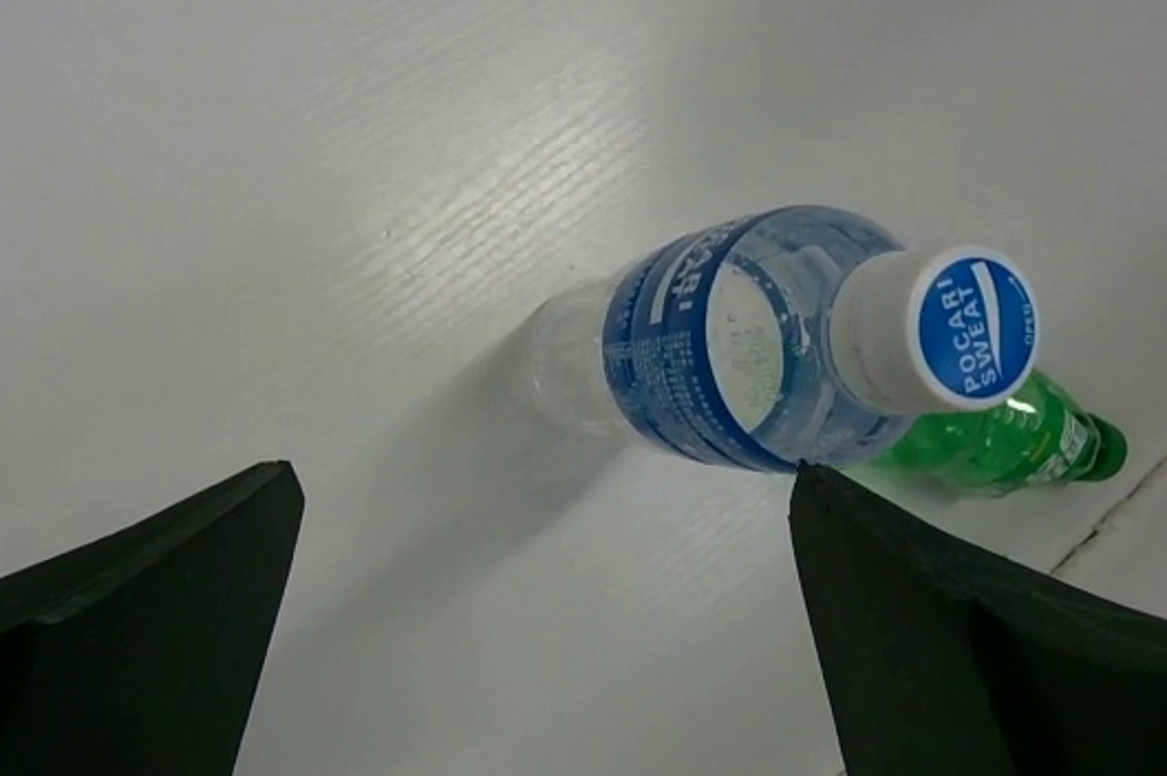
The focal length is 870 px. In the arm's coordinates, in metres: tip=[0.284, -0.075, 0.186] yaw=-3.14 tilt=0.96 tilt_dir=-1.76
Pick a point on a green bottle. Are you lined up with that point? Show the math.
Green bottle: pixel (1031, 442)
Going straight down, the gripper lands at: (432, 457)
Gap right in the picture: about 0.227 m
Gap up in the picture: about 0.003 m
Picture right, in the arm's axes = (cos(yaw), sin(yaw)) = (cos(-3.14), sin(-3.14)) = (-1.000, -0.002)
Picture up, in the arm's axes = (-sin(yaw), cos(yaw)) = (0.002, -1.000)
Move = gap right * picture right + gap up * picture up = 0.227 * (-1.000, -0.002) + 0.003 * (0.002, -1.000) = (-0.227, -0.003) m
New position = tip + move = (0.284, -0.075) + (-0.227, -0.003) = (0.057, -0.078) m
Distance to move = sqrt((-0.227)^2 + (-0.003)^2) = 0.227 m
Lined up (within 0.02 m)? 0.227 >= 0.02, so no
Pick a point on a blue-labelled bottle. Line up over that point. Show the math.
Blue-labelled bottle: pixel (779, 338)
Going straight down, the gripper lands at: (432, 457)
Gap right in the picture: about 0.054 m
Gap up in the picture: about 0.028 m
Picture right, in the arm's axes = (cos(yaw), sin(yaw)) = (cos(-3.14), sin(-3.14)) = (-1.000, -0.002)
Picture up, in the arm's axes = (-sin(yaw), cos(yaw)) = (0.002, -1.000)
Move = gap right * picture right + gap up * picture up = 0.054 * (-1.000, -0.002) + 0.028 * (0.002, -1.000) = (-0.054, -0.028) m
New position = tip + move = (0.284, -0.075) + (-0.054, -0.028) = (0.230, -0.103) m
Distance to move = sqrt((-0.054)^2 + (-0.028)^2) = 0.061 m
Lined up already (within 0.02 m)? 0.061 >= 0.02, so no
